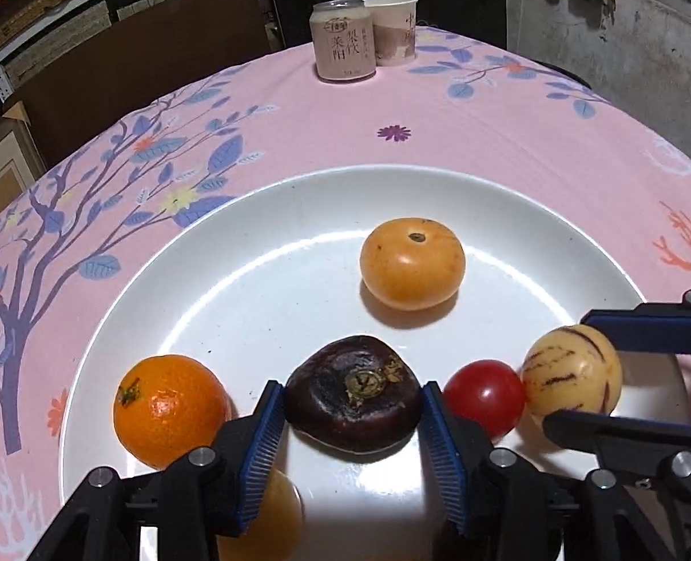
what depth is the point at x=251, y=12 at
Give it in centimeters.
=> 87.0
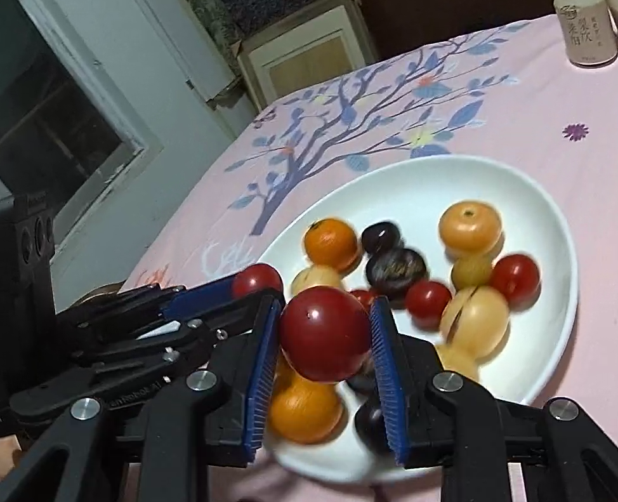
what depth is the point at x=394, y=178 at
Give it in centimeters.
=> 33.3
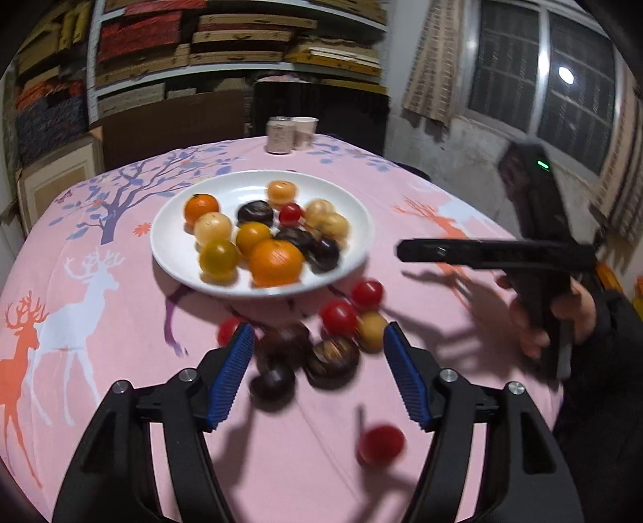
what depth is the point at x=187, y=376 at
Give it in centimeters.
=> 7.0
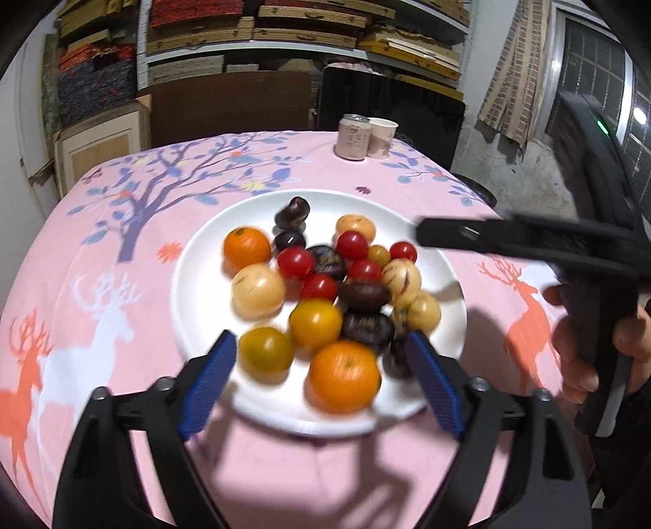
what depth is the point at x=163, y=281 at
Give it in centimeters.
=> 21.3
